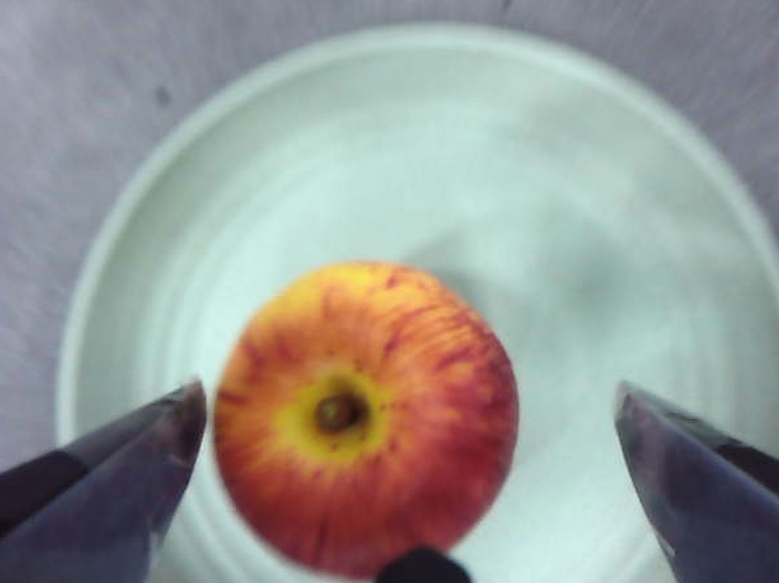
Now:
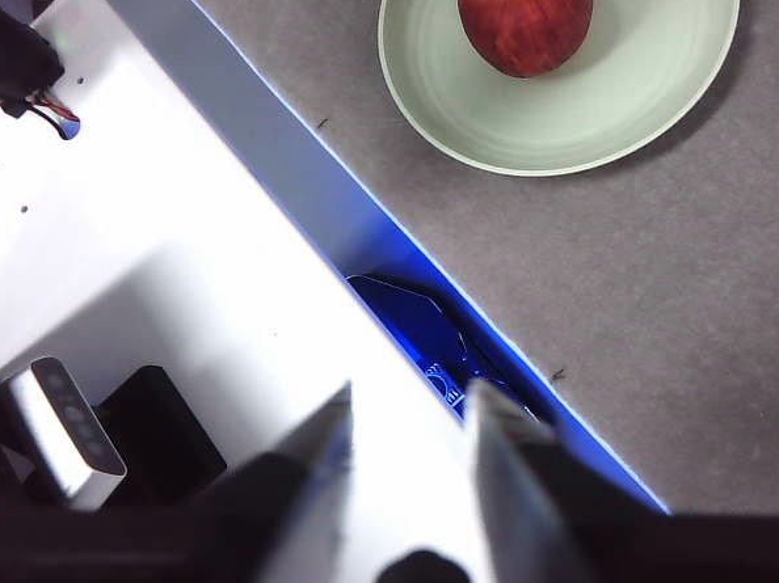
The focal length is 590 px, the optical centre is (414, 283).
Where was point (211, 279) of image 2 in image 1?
out of view
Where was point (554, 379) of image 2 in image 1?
out of view
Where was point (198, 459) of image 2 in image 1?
out of view
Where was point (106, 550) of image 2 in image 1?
on the gripper
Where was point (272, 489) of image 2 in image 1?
on the gripper
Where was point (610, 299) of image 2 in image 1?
out of view
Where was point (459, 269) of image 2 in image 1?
out of view
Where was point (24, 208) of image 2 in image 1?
out of view
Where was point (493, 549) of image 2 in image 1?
on the gripper
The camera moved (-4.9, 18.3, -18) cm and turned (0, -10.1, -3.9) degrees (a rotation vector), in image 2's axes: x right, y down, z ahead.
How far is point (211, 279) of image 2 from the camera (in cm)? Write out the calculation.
Match in image 1: out of view, so can't triangulate
Estimated depth ~ 39.1 cm
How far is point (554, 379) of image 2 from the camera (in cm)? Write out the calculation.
Match in image 1: out of view, so can't triangulate
Estimated depth ~ 32.9 cm
